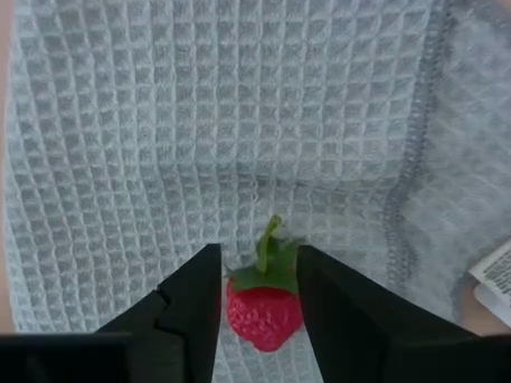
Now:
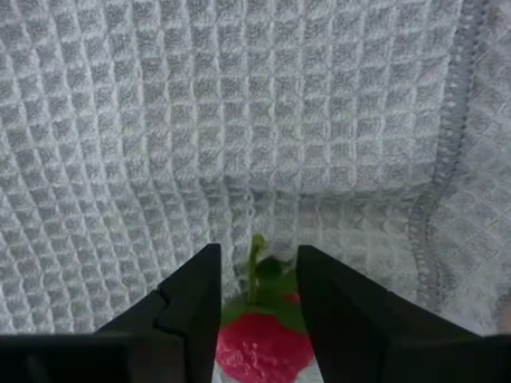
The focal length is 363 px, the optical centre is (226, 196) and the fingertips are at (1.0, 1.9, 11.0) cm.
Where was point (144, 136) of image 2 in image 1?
[174, 127]
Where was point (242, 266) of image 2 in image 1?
[244, 243]
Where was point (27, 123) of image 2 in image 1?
[78, 111]
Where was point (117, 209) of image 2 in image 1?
[144, 188]
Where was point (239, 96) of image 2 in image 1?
[252, 100]
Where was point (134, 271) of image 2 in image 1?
[151, 245]
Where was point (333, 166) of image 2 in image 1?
[323, 160]
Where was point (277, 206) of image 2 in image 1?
[277, 192]
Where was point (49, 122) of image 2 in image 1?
[96, 112]
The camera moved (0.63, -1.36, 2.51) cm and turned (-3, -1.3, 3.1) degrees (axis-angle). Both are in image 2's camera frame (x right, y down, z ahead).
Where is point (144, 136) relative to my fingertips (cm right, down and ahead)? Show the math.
In image 1: (174, 127)
Lens distortion: small
Corrected for the turn = (174, 127) rotated by (3, 1.3, -3.1) degrees = (178, 110)
Parallax in x = 178 - 144 = 34 px
Pixels from centre = 178 - 226 = -48 px
Depth = (focal length * move right - pixels from centre * move ahead) / parallax = (363 * 0.63 - (-48) * 2.51) / 34 = (228.69 - (-120.48)) / 34 = 349.17 / 34 = 10.3 cm
Right of the camera = (x - centre x) * depth / focal length = (144 - 226) * 10.3 / 363 = -2.3 cm
Down from the camera = (y - centre y) * depth / focal length = (136 - 196) * 10.3 / 363 = -1.7 cm
From the fingertips = (right, down, depth) - fingertips = (-2.3, -1.7, 10.3) - (1.0, 1.9, 11.0) = (-3.3, -3.6, -0.7) cm
If I closed now, would that point be between the fingertips? no
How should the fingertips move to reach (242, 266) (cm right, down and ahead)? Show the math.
In image 1: (244, 243)
Lens distortion: small
Corrected for the turn = (244, 243) rotated by (3, 1.3, -3.1) degrees = (254, 223)
Parallax in y = 223 - 266 = -43 px
Pixels from centre = 223 - 196 = 27 px
Depth = (focal length * move down - pixels from centre * move ahead) / parallax = (363 * (-1.36) - 27 * 2.51) / (-43) = (-493.68 - 67.77) / (-43) = -561.45 / (-43) = 13.1 cm
Right of the camera = (x - centre x) * depth / focal length = (242 - 226) * 13.1 / 363 = 0.6 cm
Down from the camera = (y - centre y) * depth / focal length = (266 - 196) * 13.1 / 363 = 2.5 cm
From the fingertips = (right, down, depth) - fingertips = (0.6, 2.5, 13.1) - (1.0, 1.9, 11.0) = (-0.4, 0.6, 2.1) cm
If I closed now, would that point be between the fingertips? no
